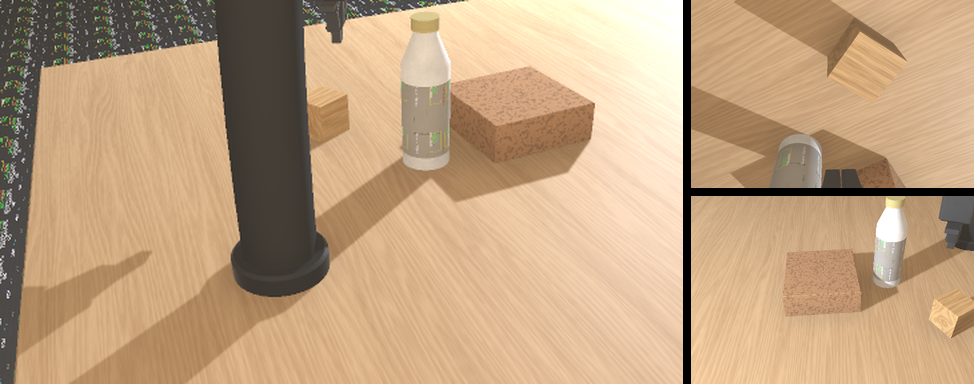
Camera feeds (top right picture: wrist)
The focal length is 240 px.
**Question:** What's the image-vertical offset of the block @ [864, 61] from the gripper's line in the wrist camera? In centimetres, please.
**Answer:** up: 3.5

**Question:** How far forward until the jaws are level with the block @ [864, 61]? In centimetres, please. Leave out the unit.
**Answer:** 7.9

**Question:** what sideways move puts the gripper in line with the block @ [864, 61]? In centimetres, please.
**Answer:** right: 2.3

